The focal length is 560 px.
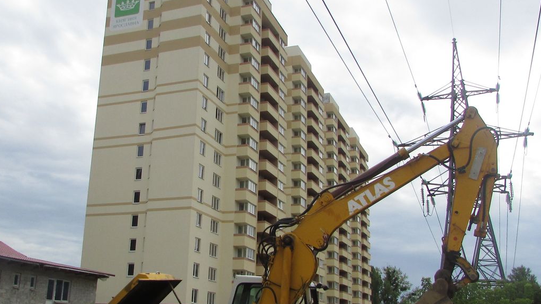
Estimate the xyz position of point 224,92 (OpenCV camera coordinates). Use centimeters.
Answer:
(-480, -610, 5752)

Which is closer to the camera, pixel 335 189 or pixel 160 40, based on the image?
pixel 335 189

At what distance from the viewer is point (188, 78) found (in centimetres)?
5154

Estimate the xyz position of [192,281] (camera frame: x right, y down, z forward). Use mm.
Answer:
(-6626, 11014, 47124)

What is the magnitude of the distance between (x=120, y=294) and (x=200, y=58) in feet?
137

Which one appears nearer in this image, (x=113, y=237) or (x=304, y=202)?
(x=113, y=237)

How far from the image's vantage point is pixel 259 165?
6050 cm

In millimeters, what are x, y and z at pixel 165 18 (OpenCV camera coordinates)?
(-10089, -12840, 53658)

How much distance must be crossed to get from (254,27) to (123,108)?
16.8 metres

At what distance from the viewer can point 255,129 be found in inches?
2310

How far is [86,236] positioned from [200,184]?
11.5 m

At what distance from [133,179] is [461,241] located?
42965mm

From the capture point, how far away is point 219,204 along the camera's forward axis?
5352cm

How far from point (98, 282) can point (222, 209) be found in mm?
13368

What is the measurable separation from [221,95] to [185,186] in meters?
12.2

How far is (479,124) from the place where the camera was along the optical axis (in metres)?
11.7

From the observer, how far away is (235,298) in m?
11.7

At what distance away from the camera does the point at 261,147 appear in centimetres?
6128

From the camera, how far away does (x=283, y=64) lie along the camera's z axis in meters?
68.8

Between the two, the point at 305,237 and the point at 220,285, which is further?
the point at 220,285

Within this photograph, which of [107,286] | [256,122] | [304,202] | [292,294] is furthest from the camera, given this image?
[304,202]

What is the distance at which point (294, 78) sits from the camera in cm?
7603

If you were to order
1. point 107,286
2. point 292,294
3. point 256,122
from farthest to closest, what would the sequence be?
point 256,122, point 107,286, point 292,294
